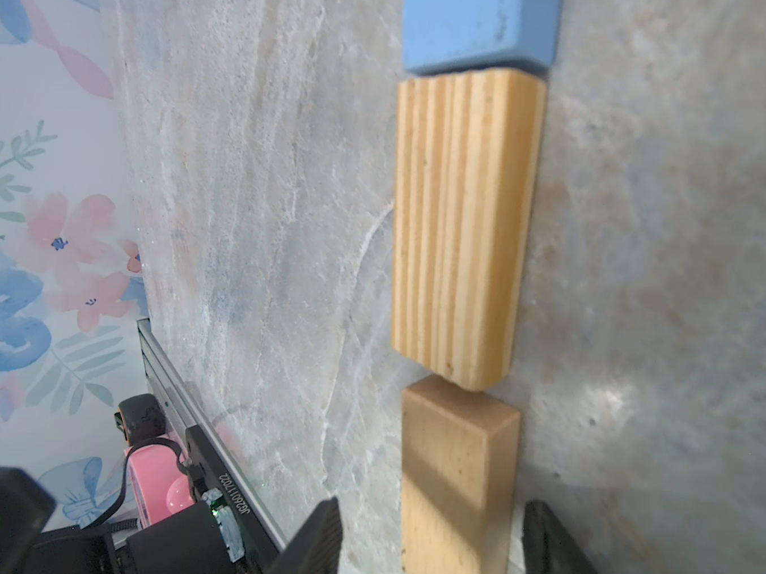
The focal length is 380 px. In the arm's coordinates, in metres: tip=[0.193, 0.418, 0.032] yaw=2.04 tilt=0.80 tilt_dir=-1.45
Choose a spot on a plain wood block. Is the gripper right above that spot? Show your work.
Plain wood block: at (458, 509)
Spot straight below the gripper: (452, 514)
Offset right in the picture ≈ 0.002 m
Offset up in the picture ≈ 0.002 m
Picture right, in the arm's axes = (cos(yaw), sin(yaw)) = (cos(2.04), sin(2.04)) = (-0.452, 0.892)
Picture up, in the arm's axes = (-sin(yaw), cos(yaw)) = (-0.892, -0.452)
Move = offset right · picture right + offset up · picture up = 0.002 · (-0.452, 0.892) + 0.002 · (-0.892, -0.452) = (-0.003, 0.001) m
New position = tip + move = (0.193, 0.418) + (-0.003, 0.001) = (0.190, 0.419) m
Length of the move = √((-0.003)² + 0.001²) = 0.003 m
Lined up (within 0.02 m)? 0.003 < 0.02, so yes
